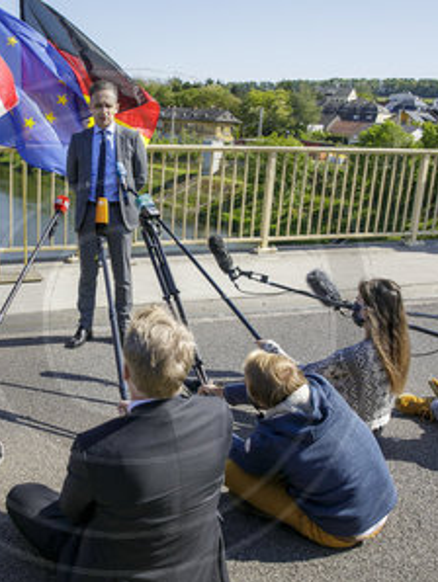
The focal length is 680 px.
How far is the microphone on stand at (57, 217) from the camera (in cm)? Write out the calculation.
Edge pixels: (64, 194), (49, 240)
Real span across the line of sight ≈ 34.6 cm
Span in the image = √((64 − 49)² + (240 − 194)²) = 48 px
Depth = focal length × real span ÷ span in the image = 680 × 34.6 ÷ 48 = 490.2 cm
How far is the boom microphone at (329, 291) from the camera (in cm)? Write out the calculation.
Edge pixels: (313, 269), (347, 308)
Real span across the line of sight ≈ 35.0 cm
Span in the image = √((347 − 313)² + (308 − 269)²) = 52 px
Depth = focal length × real span ÷ span in the image = 680 × 35.0 ÷ 52 = 457.7 cm
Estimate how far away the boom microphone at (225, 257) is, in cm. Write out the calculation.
Edge pixels: (211, 235), (234, 279)
Real span across the line of sight ≈ 35.3 cm
Span in the image = √((234 − 211)² + (279 − 235)²) = 50 px
Depth = focal length × real span ÷ span in the image = 680 × 35.3 ÷ 50 = 480.1 cm
